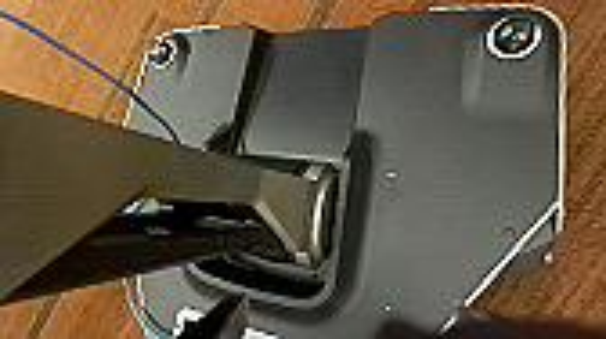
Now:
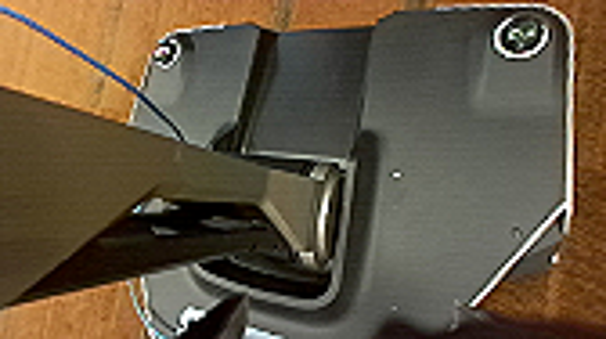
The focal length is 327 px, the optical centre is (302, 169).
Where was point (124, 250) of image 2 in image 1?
on the gripper
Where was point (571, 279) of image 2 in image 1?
hidden
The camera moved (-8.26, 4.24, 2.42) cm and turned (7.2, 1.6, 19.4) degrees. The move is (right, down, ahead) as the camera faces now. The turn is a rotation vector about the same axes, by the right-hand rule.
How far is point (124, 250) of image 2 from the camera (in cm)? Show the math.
In image 1: it moves with the camera, so can't triangulate
Depth by eye ≈ 16.6 cm
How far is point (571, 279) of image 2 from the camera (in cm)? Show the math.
In image 1: hidden, so can't triangulate
Depth by eye ≈ 54.6 cm
